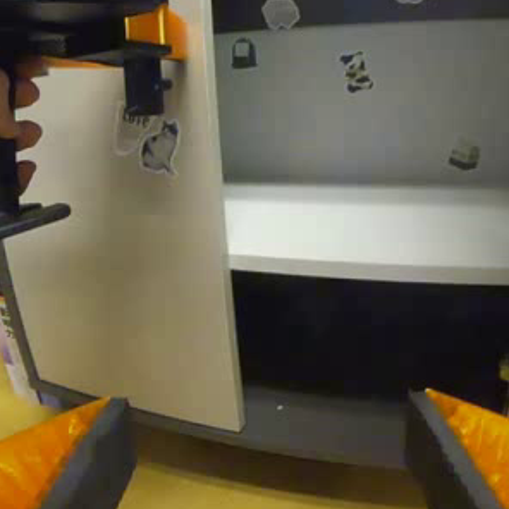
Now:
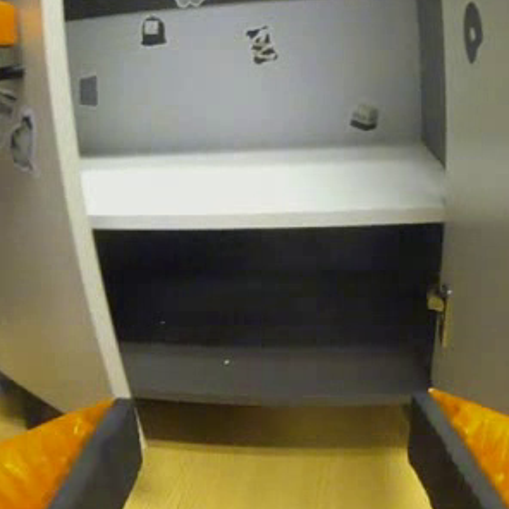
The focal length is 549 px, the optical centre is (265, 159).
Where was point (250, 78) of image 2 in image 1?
[342, 107]
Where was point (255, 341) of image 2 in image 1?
[318, 389]
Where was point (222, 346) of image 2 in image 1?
[282, 391]
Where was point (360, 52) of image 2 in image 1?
[460, 83]
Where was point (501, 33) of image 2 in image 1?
out of view
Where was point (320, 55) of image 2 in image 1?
[418, 86]
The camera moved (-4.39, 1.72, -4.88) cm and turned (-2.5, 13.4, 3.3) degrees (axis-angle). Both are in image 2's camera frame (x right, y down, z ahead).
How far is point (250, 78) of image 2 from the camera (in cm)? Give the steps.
In image 1: (342, 107)
Lens distortion: too large to triangulate
Depth ≈ 68.0 cm
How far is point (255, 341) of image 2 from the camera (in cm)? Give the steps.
In image 1: (318, 389)
Lens distortion: too large to triangulate
Depth ≈ 59.4 cm
